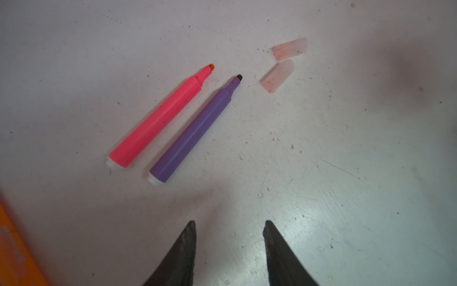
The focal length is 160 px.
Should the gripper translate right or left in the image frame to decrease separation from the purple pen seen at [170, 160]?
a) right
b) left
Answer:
b) left
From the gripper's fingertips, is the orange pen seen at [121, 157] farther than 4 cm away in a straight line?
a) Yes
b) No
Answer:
a) Yes
